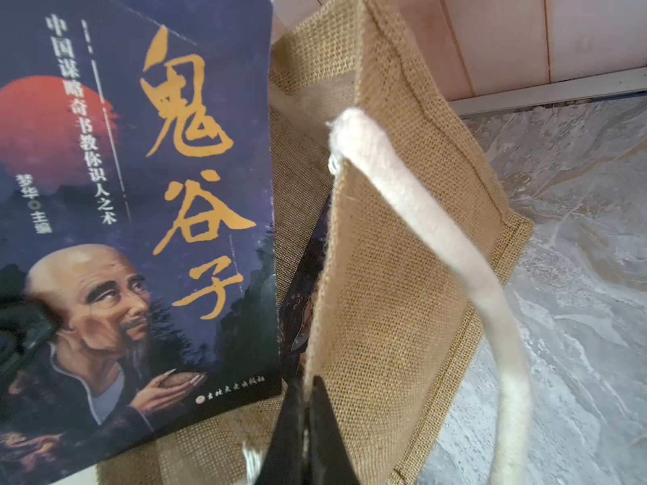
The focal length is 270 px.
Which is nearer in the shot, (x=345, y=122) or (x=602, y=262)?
(x=345, y=122)

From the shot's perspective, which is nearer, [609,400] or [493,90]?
[609,400]

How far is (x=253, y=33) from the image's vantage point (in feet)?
0.311

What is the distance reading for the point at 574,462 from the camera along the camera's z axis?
195mm

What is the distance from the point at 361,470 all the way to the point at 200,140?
0.621 ft

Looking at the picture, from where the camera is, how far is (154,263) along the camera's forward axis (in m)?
0.109

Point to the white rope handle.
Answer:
(439,251)

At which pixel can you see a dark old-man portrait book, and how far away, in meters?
(102, 210), 0.094 meters

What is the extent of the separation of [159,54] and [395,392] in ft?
0.630

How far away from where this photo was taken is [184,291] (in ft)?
0.386

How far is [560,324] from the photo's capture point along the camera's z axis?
218mm

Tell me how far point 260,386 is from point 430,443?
7.22 inches

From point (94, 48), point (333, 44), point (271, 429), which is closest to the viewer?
point (94, 48)

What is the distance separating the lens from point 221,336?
0.132m

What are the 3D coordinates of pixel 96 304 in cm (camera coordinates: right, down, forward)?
(-8.9, 2.3, 10.2)

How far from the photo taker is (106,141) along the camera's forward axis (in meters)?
0.088

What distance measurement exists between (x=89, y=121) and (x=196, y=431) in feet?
0.476

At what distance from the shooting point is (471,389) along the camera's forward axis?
242 millimetres

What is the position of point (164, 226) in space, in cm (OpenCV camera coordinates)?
(-6.4, -0.6, 10.6)
